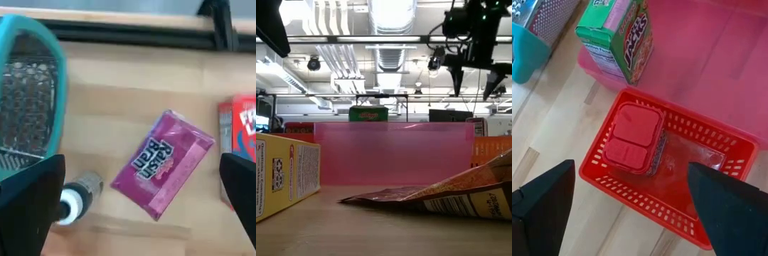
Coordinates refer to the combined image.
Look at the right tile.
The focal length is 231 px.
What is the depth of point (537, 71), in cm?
37.2
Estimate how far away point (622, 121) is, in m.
0.226
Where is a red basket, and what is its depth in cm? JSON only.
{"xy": [715, 153], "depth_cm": 27.3}
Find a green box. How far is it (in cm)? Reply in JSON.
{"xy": [619, 35], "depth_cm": 22.3}
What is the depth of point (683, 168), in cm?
28.0
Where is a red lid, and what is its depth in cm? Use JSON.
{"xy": [629, 139], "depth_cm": 22.0}
